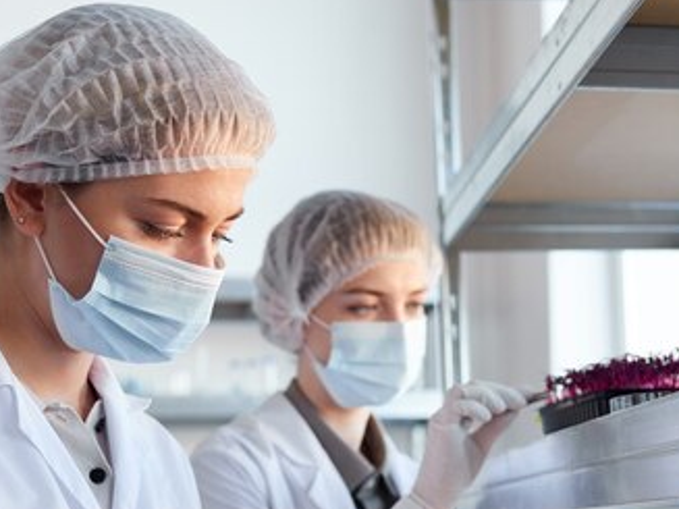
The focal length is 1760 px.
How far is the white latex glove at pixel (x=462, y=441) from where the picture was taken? ~1.72 m
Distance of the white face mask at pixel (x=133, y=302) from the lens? ~1.40 m
